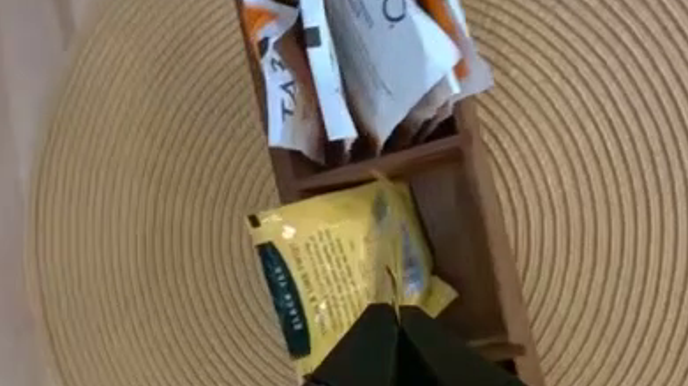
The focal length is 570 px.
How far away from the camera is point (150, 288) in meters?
0.285

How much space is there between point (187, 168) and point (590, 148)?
184 mm

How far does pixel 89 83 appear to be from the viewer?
0.301 metres

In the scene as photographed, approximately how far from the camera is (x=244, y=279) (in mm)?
272

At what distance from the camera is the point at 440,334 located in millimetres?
88

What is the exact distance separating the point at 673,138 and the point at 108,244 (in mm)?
264

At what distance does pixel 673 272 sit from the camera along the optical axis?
0.224 meters

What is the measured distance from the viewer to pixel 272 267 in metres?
0.203

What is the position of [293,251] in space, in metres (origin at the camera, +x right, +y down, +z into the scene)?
(-0.018, 0.021, 0.207)

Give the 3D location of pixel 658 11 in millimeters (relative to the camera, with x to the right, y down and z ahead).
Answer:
(126, -72, 232)

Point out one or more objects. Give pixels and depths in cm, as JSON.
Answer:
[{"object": "yellow sachet", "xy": [339, 270], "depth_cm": 21.1}]

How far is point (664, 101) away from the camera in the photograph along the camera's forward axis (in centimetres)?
22.9

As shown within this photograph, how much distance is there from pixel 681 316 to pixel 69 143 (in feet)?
0.977

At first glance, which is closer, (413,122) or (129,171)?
(413,122)

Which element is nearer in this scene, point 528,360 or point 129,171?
point 528,360

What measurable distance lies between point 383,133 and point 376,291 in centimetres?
6.1

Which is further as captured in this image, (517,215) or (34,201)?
(34,201)

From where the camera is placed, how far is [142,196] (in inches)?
11.37
